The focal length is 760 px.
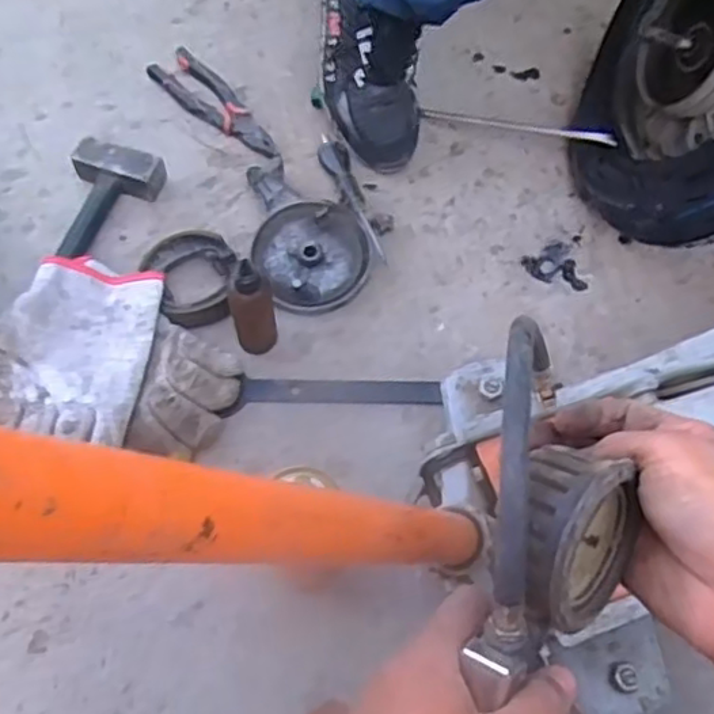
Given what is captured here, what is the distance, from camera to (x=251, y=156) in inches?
33.13

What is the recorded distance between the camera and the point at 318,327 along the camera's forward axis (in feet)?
2.528

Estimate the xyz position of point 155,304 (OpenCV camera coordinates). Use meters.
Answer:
(-0.193, -0.050, 0.728)

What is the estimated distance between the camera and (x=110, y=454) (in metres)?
0.207

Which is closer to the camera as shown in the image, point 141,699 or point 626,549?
point 626,549

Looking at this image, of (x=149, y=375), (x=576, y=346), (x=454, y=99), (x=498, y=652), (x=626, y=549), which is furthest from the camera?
(x=454, y=99)

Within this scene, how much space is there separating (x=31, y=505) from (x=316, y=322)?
0.602m

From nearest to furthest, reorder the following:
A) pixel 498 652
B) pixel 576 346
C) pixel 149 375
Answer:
pixel 498 652 < pixel 149 375 < pixel 576 346

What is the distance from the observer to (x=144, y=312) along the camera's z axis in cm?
72.6

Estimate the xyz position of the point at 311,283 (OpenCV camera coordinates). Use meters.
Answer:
(-0.046, -0.075, 0.771)

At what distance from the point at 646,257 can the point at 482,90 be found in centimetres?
27.8

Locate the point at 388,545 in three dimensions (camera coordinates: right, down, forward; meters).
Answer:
(0.015, 0.090, 0.364)

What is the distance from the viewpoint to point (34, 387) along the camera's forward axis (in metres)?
0.670

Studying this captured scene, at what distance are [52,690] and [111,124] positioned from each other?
0.577 meters

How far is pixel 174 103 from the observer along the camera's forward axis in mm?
856

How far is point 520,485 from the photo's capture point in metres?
0.302

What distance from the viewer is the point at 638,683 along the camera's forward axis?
0.562 metres

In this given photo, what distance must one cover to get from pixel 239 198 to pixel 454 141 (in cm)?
25.4

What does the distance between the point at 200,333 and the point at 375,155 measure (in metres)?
0.275

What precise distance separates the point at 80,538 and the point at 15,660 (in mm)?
537

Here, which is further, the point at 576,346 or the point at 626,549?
the point at 576,346

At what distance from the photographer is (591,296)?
79.4 centimetres

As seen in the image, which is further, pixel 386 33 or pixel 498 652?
pixel 386 33
